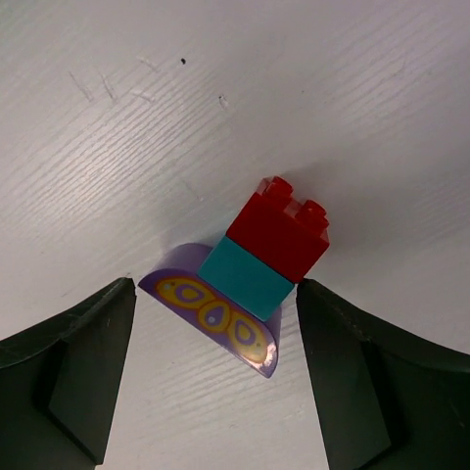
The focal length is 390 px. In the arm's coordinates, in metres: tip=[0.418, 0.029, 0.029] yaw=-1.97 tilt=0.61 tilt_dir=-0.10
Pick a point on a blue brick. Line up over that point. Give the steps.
Blue brick: at (231, 269)
Spot straight below the gripper: (214, 287)
Error right in the image ≈ 0.009 m
Error up in the image ≈ 0.010 m
Image right, in the arm's axes = (cos(yaw), sin(yaw)) = (cos(-1.97), sin(-1.97)) = (-0.389, -0.921)
Image up, in the arm's axes = (-sin(yaw), cos(yaw)) = (0.921, -0.389)
Move = error right × image right + error up × image up = 0.009 × (-0.389, -0.921) + 0.010 × (0.921, -0.389) = (0.006, -0.012) m
Goal = tip + move = (0.418, 0.029) + (0.006, -0.012) = (0.424, 0.017) m
Length of the move = √(0.006² + (-0.012)²) = 0.013 m
Lined up before the move (within 0.02 m)? 0.013 < 0.02, so yes
